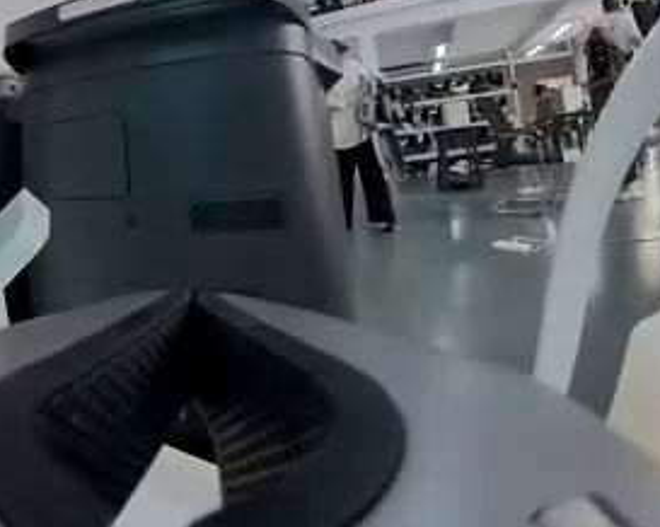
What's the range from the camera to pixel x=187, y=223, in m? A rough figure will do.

Roughly 0.46 m from the viewpoint.

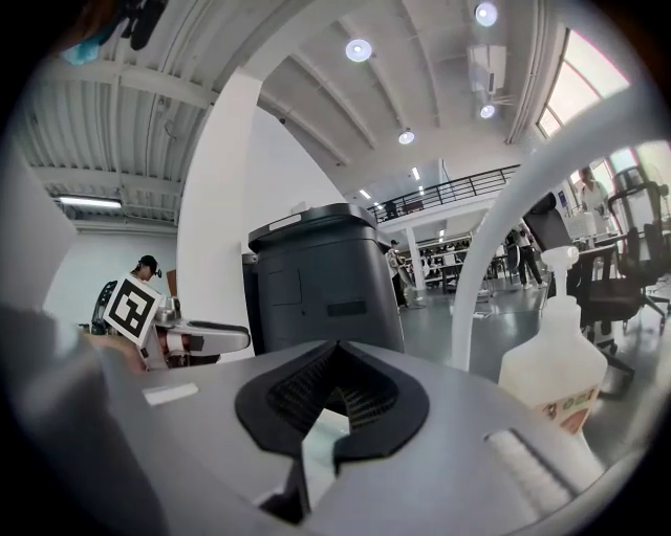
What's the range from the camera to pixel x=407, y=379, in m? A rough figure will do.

Roughly 0.06 m from the viewpoint.

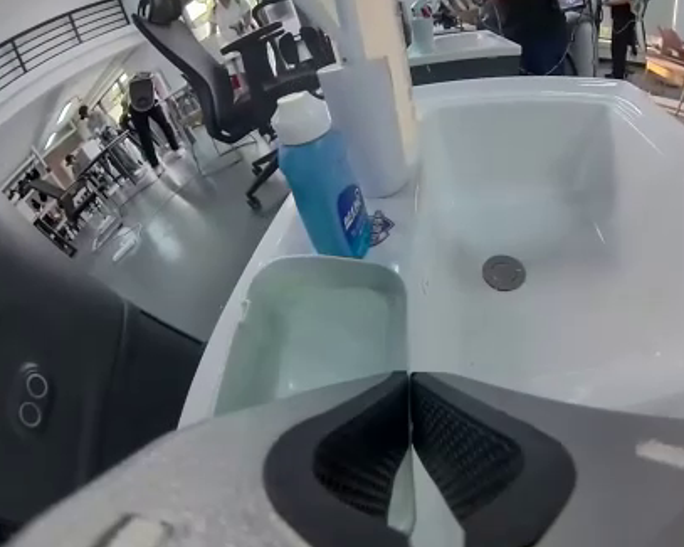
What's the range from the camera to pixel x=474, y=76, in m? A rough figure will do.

Roughly 0.61 m from the viewpoint.

